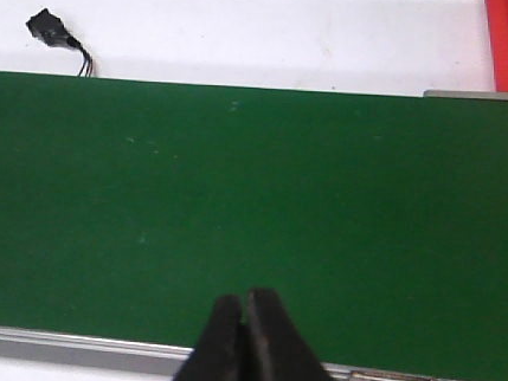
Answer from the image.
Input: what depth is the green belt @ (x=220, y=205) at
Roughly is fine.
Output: Roughly 292 mm.
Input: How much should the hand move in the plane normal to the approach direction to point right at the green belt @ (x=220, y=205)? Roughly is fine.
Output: Shift 14 mm to the left and 44 mm down.
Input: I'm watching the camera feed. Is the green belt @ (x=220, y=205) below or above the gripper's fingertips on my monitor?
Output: In the picture, the green belt @ (x=220, y=205) is above the gripper's fingertips.
